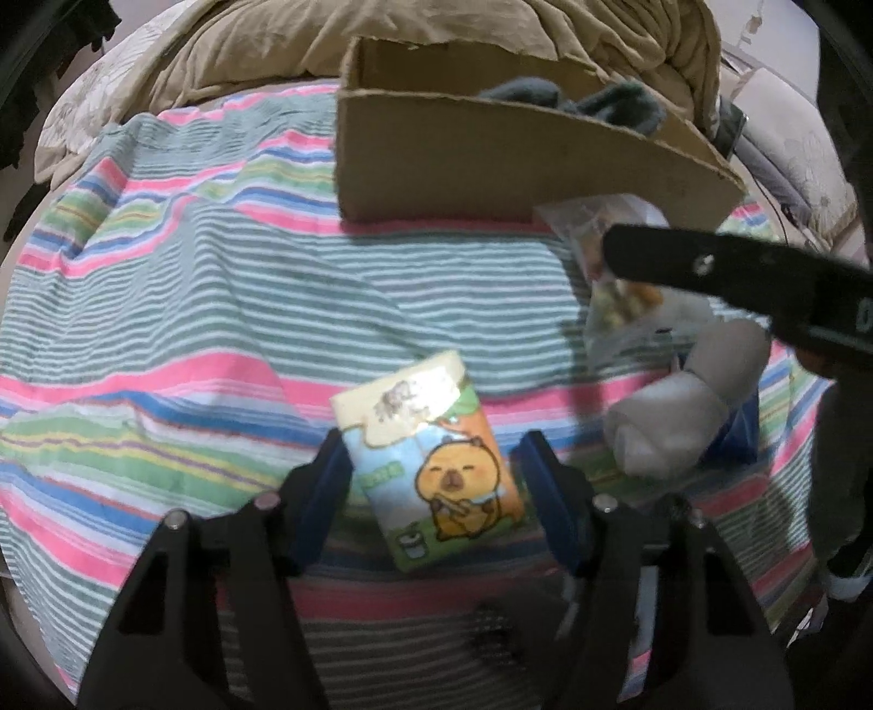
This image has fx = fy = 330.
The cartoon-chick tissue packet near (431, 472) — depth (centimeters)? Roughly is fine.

9 centimeters.

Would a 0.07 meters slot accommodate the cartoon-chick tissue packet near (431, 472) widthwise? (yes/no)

Yes.

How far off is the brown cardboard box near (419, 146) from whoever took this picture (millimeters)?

111 millimeters.

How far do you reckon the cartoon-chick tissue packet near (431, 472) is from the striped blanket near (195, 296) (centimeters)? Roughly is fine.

10 centimeters.

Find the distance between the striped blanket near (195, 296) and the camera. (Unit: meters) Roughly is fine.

0.09 meters.

